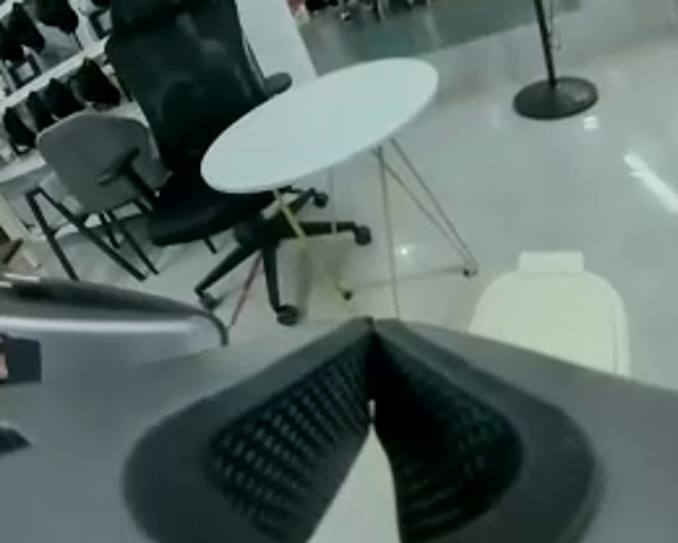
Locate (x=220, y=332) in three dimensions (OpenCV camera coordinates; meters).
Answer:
(-0.049, 0.027, 0.172)

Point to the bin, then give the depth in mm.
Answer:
(556, 311), 525 mm

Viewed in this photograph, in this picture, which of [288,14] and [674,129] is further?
[288,14]

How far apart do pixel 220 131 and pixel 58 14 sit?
3.142 ft

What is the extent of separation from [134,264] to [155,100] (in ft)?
3.160

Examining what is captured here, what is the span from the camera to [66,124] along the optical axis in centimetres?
115.0

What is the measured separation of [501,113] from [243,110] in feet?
3.864

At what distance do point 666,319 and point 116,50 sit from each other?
5.960 ft

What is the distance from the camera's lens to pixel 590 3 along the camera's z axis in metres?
1.537

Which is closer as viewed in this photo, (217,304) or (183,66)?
(183,66)

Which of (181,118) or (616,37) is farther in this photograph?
(616,37)

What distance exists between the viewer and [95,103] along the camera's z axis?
62.05 inches

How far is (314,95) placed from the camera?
791mm

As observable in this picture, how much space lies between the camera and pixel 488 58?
1.775m

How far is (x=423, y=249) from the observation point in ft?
4.192

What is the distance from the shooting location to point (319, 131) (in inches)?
24.86

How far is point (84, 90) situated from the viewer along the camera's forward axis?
4.947 feet

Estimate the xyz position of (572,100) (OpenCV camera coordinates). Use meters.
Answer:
(1.037, -0.691, 1.430)
